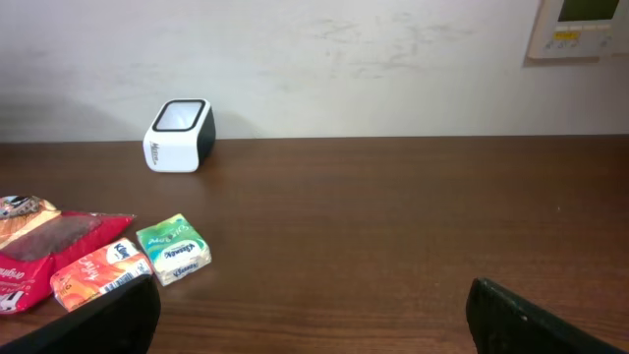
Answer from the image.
Which of the gripper's sides, right or left, faces the orange Kleenex pack from the wrist camera's view?
A: right
B: left
Answer:
B
Splitting the photo into two halves along a vertical line through the gripper, is the orange Kleenex pack found in the right or left part?
A: right
B: left
Answer:
B
If the goal is to get the red bag at pixel (49, 236) farther from the photo's vertical midline, should I tap its right or left side?
A: left
B: right
Answer:
B
